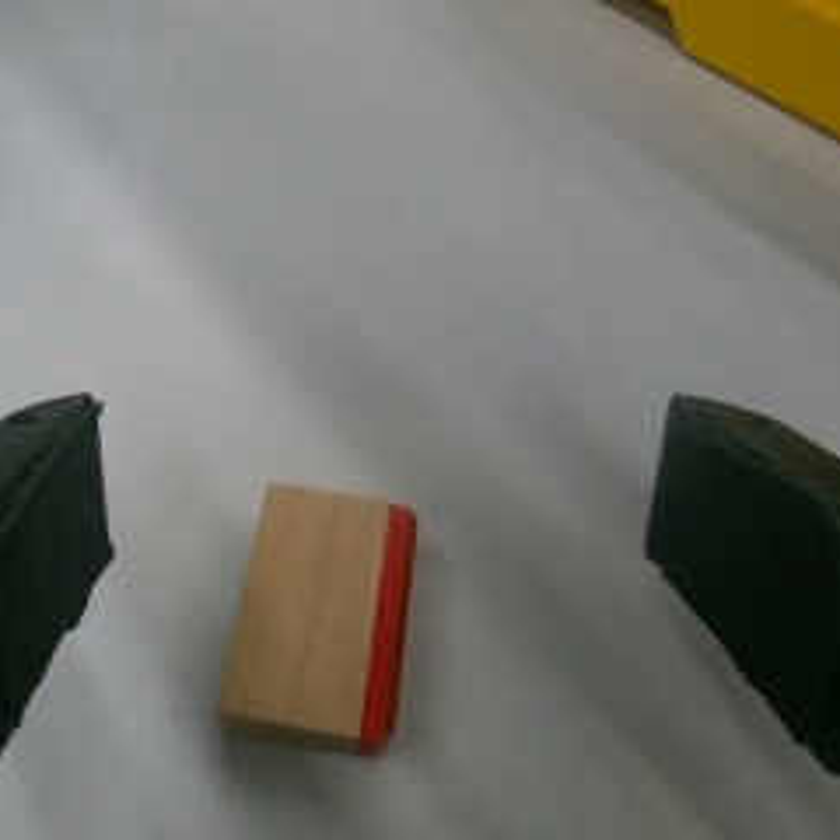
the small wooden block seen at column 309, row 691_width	23 mm.
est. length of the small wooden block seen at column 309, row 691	35 mm.
